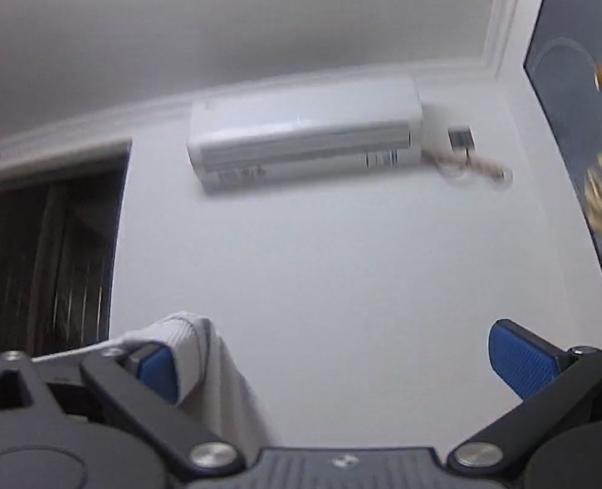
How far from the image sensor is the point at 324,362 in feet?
4.163

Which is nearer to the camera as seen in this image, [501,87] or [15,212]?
[501,87]

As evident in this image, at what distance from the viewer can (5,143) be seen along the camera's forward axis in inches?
74.74

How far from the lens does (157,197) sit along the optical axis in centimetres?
158.4

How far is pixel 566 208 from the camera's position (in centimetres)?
115.3

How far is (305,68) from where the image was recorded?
5.333 feet

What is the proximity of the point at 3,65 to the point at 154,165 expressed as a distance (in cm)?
89.3

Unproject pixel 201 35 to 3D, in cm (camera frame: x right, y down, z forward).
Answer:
(-38.2, -76.0, 150.9)

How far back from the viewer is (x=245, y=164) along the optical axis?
1454mm

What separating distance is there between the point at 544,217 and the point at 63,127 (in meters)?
2.022

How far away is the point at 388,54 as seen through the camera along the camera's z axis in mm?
1553

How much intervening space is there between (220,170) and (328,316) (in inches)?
23.55

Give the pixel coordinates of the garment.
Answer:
(194, 345)

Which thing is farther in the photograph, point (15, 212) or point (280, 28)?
point (15, 212)

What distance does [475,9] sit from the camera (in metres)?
1.355

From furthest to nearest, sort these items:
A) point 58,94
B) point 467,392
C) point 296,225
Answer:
point 58,94 → point 296,225 → point 467,392

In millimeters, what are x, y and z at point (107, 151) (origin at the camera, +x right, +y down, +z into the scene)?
(-828, -380, 1762)

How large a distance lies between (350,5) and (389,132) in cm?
49.6
